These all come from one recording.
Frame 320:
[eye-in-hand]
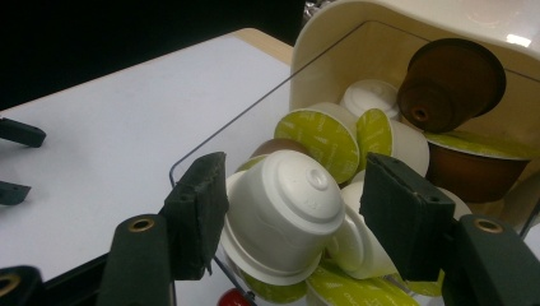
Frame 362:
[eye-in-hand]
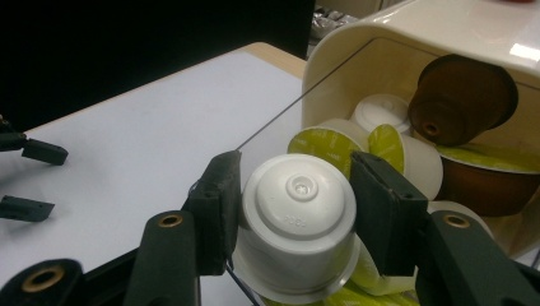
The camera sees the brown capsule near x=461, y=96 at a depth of 14.3 cm.
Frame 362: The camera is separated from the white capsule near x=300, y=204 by 8.7 cm.
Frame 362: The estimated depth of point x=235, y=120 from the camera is 40.0 cm.
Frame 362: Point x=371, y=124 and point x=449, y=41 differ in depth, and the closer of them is point x=449, y=41.
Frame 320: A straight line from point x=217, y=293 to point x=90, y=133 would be 25.5 cm long.
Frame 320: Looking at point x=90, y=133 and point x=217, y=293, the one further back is point x=90, y=133.
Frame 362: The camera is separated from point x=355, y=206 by 9.2 cm.
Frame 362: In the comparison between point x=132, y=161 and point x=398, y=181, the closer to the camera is point x=398, y=181.
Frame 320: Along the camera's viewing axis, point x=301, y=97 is 16.7 cm out.
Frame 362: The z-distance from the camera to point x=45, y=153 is 32.2 cm.
